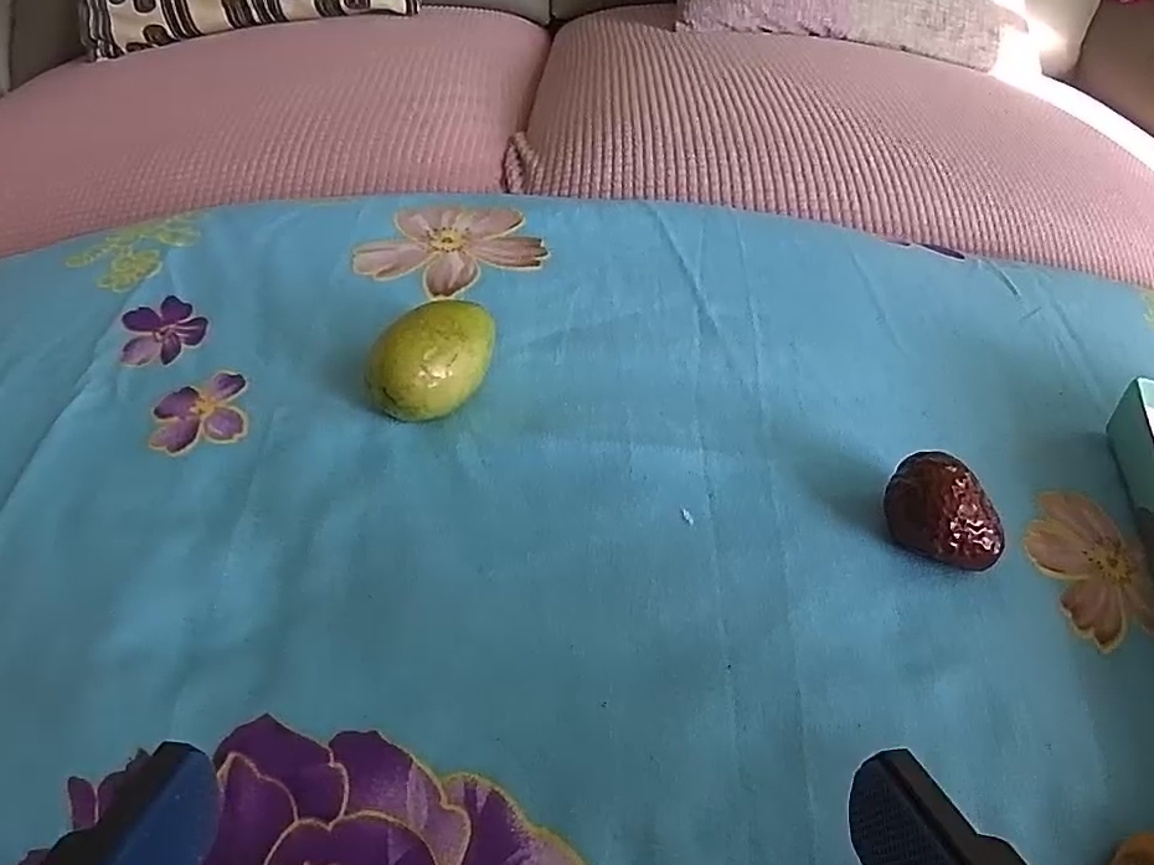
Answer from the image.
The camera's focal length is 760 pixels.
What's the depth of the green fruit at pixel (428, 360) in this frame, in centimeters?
25.1 cm
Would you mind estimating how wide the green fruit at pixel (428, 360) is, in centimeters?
5.2 cm
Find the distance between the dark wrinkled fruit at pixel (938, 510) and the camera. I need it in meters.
0.215 m
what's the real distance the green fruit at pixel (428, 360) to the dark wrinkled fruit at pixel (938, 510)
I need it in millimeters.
174 mm
